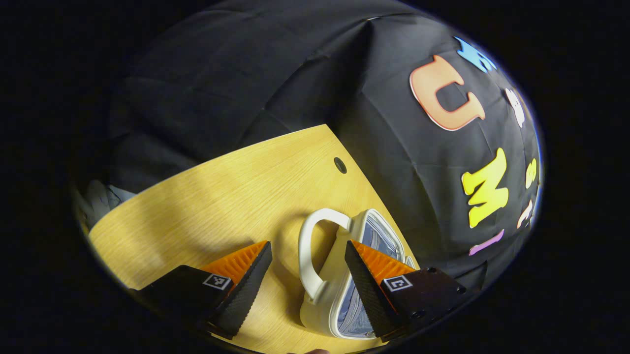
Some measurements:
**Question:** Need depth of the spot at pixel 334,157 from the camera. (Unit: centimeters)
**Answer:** Depth: 40.0 cm.

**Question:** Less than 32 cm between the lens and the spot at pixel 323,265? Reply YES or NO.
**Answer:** YES

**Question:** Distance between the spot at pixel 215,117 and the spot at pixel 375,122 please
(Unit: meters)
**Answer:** I'd say 0.512 m.

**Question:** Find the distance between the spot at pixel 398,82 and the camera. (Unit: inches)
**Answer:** It's roughly 13.2 in from the lens.

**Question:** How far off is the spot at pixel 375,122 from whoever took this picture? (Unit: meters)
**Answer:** It's about 0.427 m away.

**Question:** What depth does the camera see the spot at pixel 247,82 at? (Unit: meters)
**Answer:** Estimated at 0.332 m.

